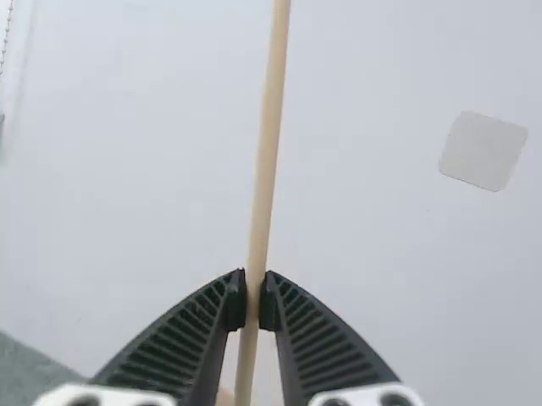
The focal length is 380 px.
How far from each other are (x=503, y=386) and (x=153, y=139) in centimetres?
43.5

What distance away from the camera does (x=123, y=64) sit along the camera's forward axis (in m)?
0.453

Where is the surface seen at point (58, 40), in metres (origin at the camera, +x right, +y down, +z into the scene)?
(-0.278, -0.206, 0.480)

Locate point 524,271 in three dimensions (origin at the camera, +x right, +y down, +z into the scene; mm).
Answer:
(213, 58, 332)

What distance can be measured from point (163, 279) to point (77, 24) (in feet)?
1.082

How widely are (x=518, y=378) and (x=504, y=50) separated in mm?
290

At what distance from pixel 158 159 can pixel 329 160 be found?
20.1cm

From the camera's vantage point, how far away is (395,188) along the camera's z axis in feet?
1.183

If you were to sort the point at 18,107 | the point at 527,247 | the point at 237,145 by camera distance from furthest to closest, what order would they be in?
1. the point at 18,107
2. the point at 237,145
3. the point at 527,247

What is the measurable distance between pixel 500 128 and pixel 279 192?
0.207 meters

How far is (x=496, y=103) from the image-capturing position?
33.2cm

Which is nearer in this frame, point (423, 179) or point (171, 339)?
point (171, 339)

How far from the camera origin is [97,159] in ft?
1.547

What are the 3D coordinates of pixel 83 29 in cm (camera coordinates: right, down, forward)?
(-23.9, -21.4, 46.8)

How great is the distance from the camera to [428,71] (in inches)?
13.62

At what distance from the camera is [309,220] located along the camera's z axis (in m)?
0.385

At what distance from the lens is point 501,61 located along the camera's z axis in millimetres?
329

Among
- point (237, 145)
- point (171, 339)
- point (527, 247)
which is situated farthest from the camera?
point (237, 145)

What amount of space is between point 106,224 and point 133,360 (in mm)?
438

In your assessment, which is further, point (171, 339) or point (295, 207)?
point (295, 207)

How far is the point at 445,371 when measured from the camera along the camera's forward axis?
363 millimetres

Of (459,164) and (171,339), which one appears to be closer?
(171,339)

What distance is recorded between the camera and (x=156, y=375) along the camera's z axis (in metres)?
0.081
